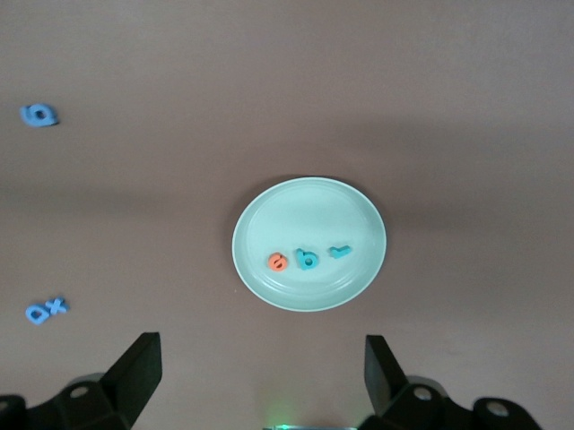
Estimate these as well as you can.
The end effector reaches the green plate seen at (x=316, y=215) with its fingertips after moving two inches right, one inch up and eleven inches forward.
